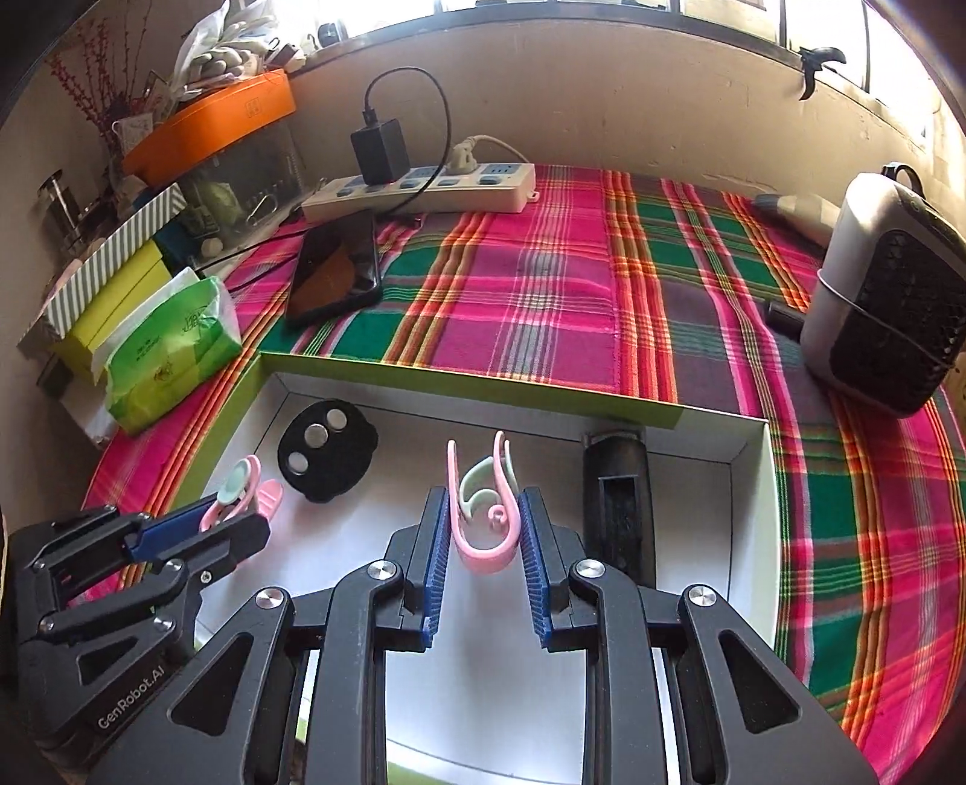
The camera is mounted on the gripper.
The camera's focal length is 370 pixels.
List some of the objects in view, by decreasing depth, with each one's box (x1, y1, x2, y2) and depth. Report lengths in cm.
black power adapter: [351, 110, 410, 185], 29.3 cm
white power strip: [302, 163, 539, 223], 27.9 cm
black smartphone: [285, 211, 382, 327], 25.5 cm
black plastic device: [765, 300, 805, 342], 17.8 cm
black oval object: [277, 399, 379, 503], 15.2 cm
black plastic device: [583, 432, 656, 588], 11.4 cm

